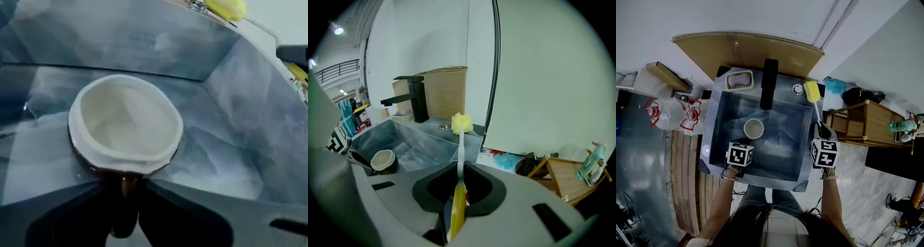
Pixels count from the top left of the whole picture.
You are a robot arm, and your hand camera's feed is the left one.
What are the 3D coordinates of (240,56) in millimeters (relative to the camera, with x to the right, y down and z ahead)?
(170, -123, 261)

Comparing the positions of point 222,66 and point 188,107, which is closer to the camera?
point 188,107

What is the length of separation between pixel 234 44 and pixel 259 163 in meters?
0.22

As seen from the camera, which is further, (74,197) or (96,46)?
(96,46)

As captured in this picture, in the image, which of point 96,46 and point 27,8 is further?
point 96,46

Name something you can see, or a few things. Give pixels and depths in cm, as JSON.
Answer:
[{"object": "cup", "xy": [125, 119], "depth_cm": 15.8}]

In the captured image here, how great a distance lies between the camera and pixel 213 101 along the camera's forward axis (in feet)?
1.05

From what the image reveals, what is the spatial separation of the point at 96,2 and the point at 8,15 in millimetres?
117

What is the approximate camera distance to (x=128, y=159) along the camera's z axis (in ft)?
0.34

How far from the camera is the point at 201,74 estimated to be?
0.32m

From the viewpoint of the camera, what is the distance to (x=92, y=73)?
8.73 inches

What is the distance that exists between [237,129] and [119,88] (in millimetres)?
242

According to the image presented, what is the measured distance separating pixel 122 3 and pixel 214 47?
189 mm

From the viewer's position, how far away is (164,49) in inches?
9.34

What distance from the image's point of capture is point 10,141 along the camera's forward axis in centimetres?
11.8

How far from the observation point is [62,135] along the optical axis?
0.495ft

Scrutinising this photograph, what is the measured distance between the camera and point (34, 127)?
0.14m

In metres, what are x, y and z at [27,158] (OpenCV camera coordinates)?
(-0.124, 0.039, 0.120)
